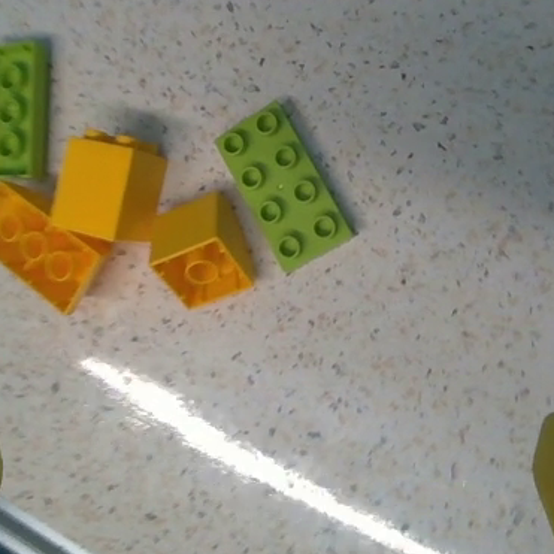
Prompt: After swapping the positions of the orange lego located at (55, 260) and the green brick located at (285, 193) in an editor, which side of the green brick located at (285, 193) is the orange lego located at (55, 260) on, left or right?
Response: right

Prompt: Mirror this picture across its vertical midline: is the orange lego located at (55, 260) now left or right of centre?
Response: right

